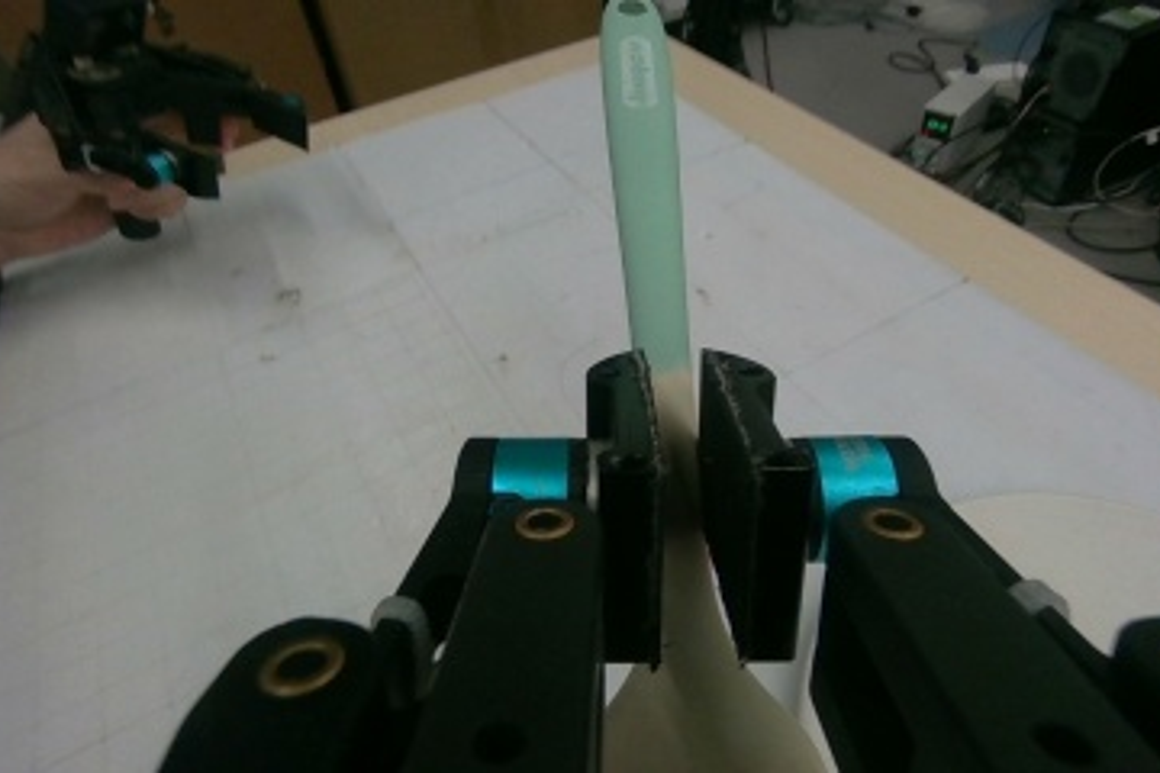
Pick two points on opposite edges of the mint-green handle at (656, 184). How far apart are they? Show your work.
Real size: about 1.1 cm
Endpoints: (615, 188), (679, 183)
Size in the image = sqrt((679 - 615)^2 + (188 - 183)^2) = 64 px
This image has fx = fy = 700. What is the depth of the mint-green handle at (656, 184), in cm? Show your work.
Distance = focal length * real size / size in the image = 700 * 1.1 / 64 = 12.0 cm
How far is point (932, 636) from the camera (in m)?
0.05
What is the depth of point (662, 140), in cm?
12.0
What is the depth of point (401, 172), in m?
0.53
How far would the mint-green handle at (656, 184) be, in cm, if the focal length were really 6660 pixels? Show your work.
Distance = focal length * real size / size in the image = 6660 * 1.1 / 64 = 114.5 cm
